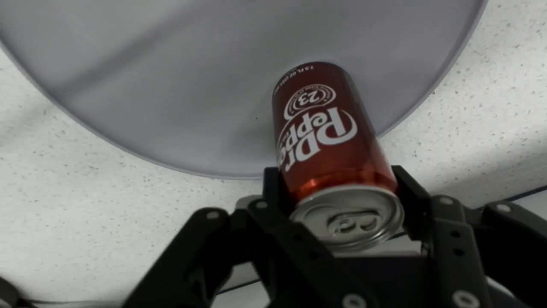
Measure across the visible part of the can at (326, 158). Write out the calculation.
Real size: about 4.8 cm
Endpoints: (280, 170), (379, 146)
Size in the image = sqrt((379 - 280)^2 + (170 - 146)^2) = 102 px
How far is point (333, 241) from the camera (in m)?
0.150
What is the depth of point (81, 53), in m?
0.188
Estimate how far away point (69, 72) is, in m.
0.193
